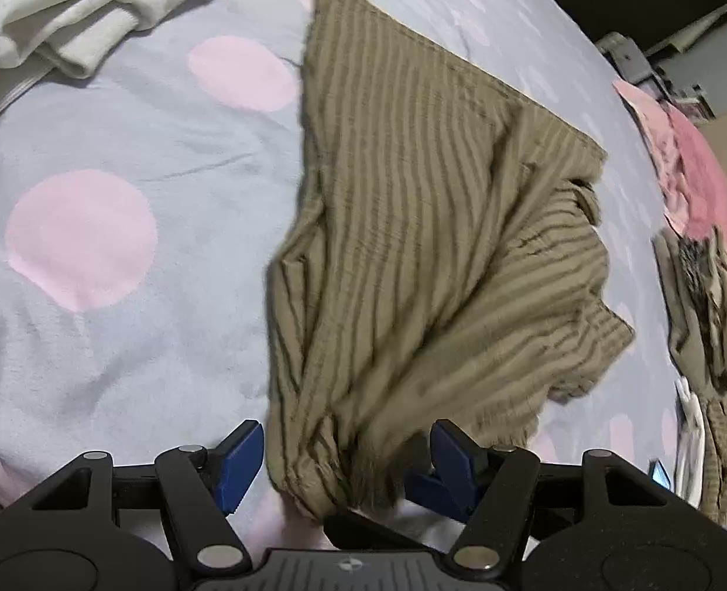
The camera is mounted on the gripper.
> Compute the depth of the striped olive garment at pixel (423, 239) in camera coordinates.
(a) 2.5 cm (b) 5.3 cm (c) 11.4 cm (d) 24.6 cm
d
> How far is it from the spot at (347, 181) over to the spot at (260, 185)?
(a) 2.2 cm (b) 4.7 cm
b
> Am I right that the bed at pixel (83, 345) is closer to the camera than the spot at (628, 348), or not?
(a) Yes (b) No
a
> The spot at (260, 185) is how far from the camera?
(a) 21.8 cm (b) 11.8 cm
a
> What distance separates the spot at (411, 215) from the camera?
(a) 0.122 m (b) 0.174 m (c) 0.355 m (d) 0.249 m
d
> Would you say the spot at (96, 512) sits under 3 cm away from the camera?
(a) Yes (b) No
b
